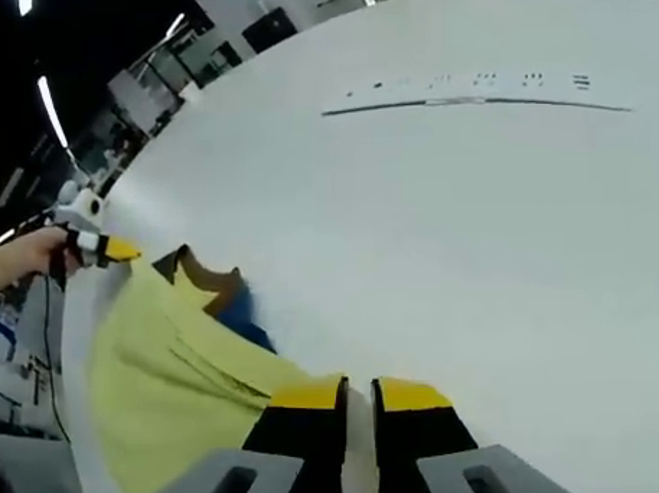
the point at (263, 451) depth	6 centimeters
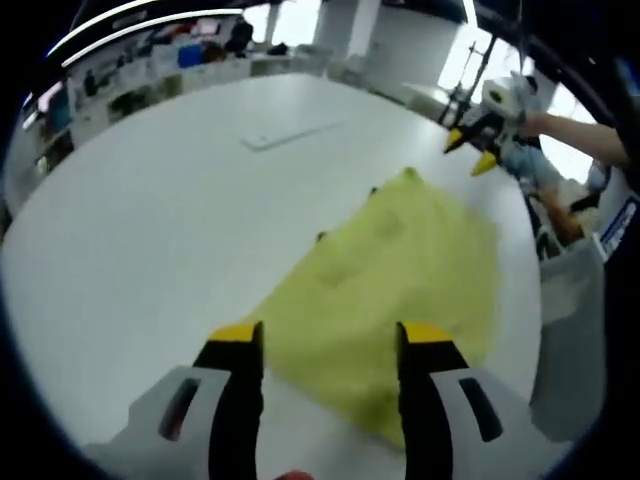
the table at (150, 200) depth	21 centimeters
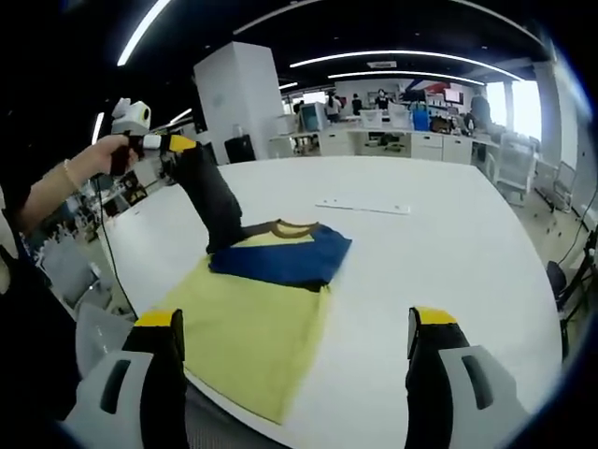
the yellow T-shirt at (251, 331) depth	29 centimeters
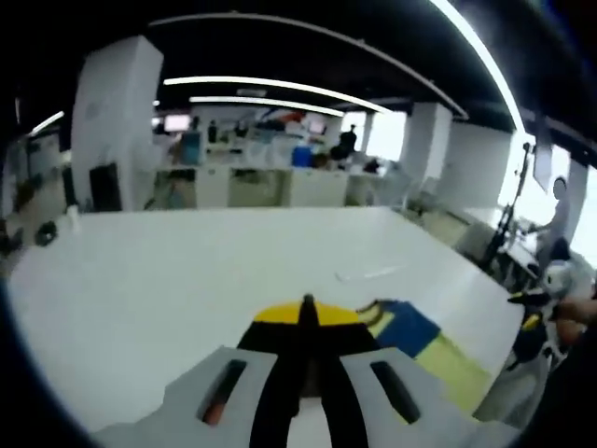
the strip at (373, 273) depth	65 centimeters
